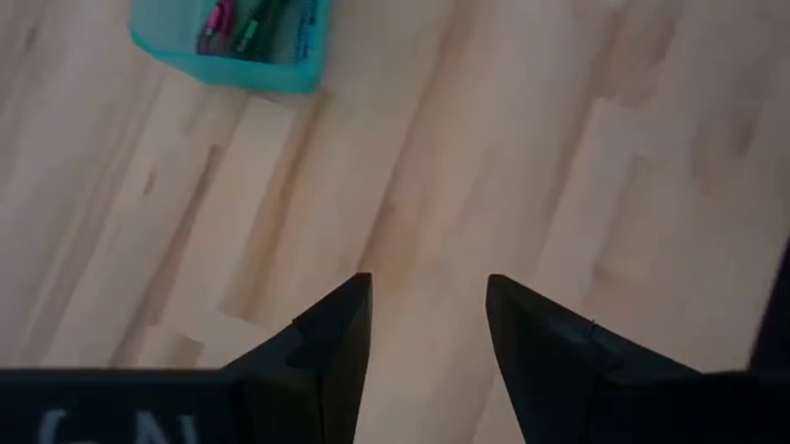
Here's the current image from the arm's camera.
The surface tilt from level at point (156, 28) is 77 degrees.
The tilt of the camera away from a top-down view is 4 degrees.
